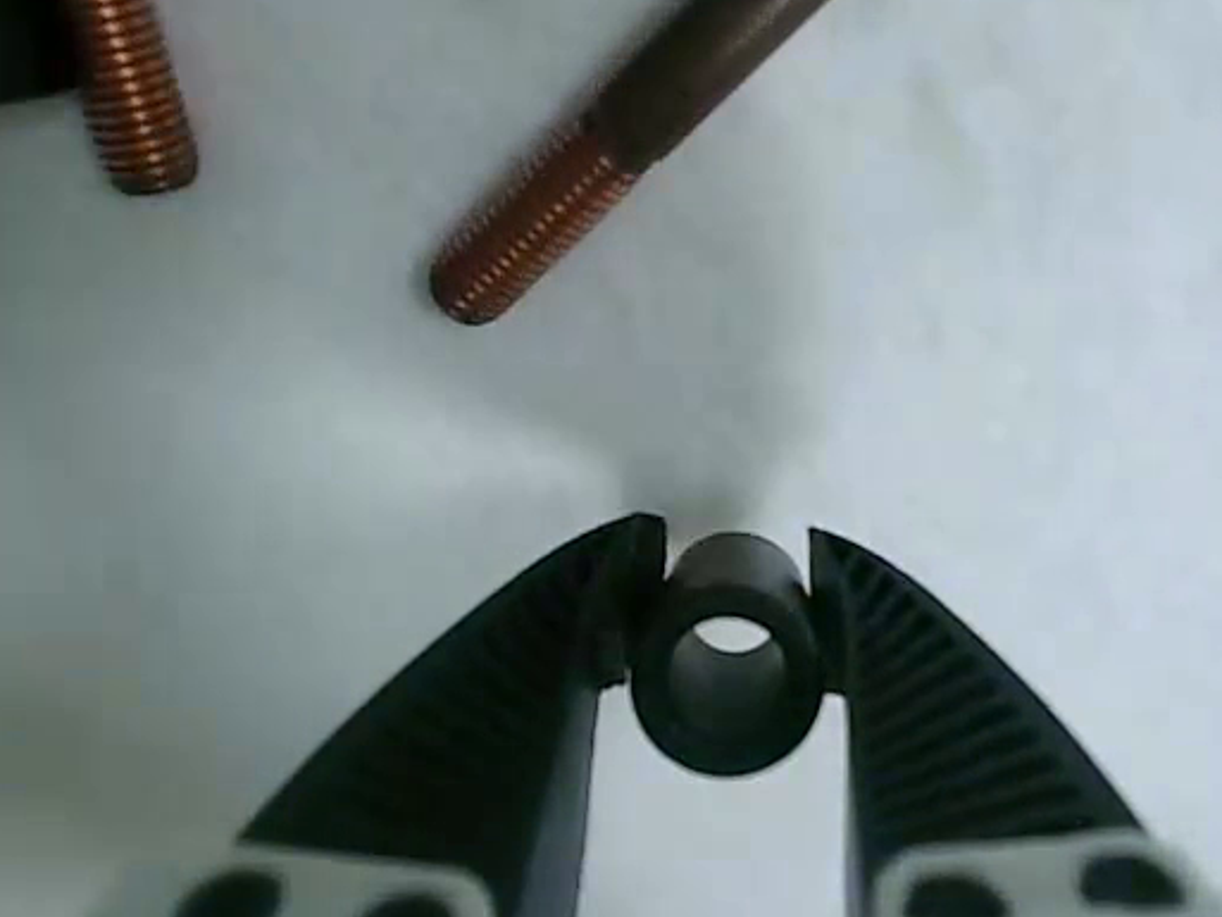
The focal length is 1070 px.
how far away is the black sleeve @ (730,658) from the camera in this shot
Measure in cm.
12.7cm
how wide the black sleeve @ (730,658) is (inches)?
0.8in
